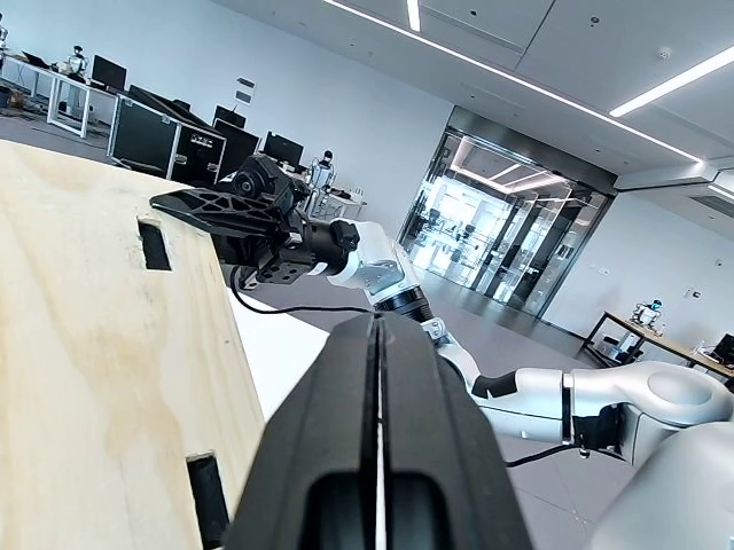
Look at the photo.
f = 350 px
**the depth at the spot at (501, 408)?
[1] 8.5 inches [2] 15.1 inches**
2

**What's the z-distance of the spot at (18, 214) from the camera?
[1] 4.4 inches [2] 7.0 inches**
2

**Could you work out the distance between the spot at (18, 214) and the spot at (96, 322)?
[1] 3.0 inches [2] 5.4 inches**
1

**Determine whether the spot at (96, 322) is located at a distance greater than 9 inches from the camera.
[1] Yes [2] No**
2

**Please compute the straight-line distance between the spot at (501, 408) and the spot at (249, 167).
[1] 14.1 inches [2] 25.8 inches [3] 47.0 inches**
1

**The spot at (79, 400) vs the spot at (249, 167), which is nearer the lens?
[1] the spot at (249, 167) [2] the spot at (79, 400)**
2

